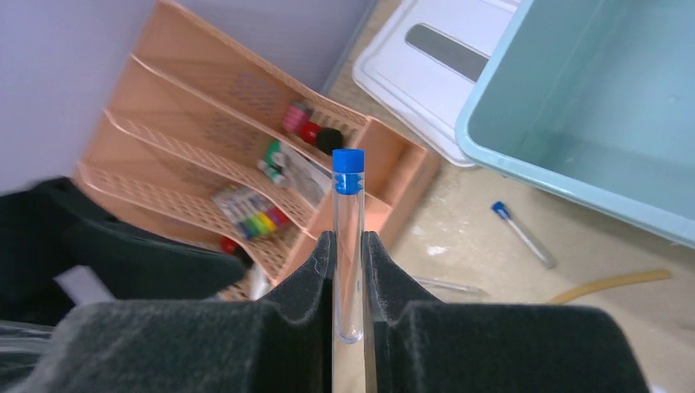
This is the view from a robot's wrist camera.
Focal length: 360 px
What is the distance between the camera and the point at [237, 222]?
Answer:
The z-distance from the camera to the point at [237, 222] is 55.0 cm.
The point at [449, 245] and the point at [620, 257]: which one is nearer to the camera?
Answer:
Of the point at [449, 245] and the point at [620, 257], the one in front from the camera's view is the point at [620, 257].
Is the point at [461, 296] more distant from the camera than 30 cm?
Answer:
Yes
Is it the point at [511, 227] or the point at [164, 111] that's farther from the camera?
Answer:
Out of the point at [511, 227] and the point at [164, 111], the one further from the camera is the point at [164, 111].
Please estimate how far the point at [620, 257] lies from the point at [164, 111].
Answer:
The point at [164, 111] lies at a distance from the point at [620, 257] of about 58.1 cm.
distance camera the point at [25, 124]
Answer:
Measured from the camera, the point at [25, 124] is 44.1 cm away.
